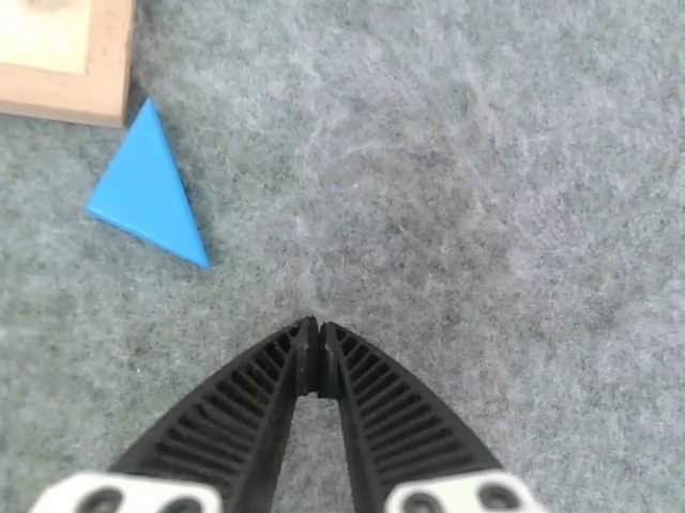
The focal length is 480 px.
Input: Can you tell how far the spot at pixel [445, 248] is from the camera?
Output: 170 millimetres or so.
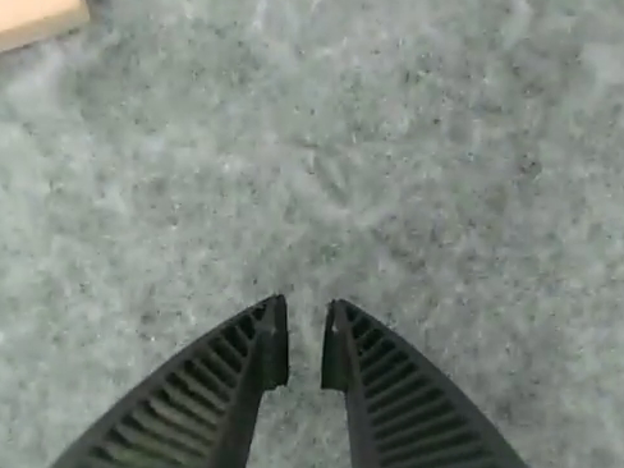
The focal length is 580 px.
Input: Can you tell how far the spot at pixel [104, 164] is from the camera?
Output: 139 millimetres or so.
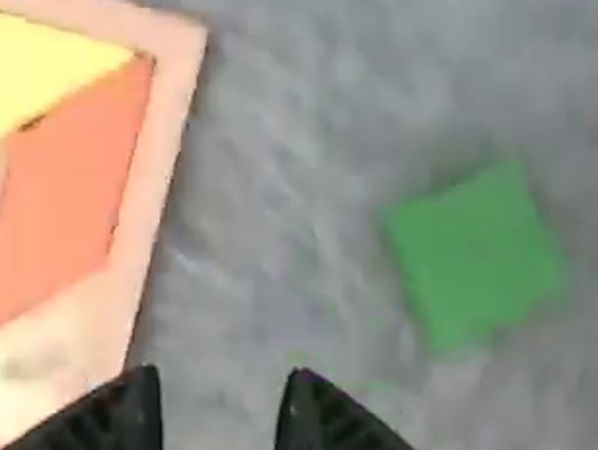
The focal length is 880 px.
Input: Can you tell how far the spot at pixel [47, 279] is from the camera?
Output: 206 millimetres or so.
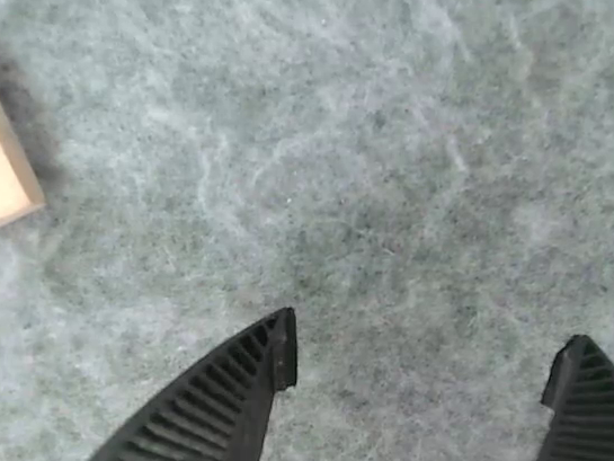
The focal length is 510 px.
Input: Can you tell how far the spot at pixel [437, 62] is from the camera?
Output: 132 millimetres or so.
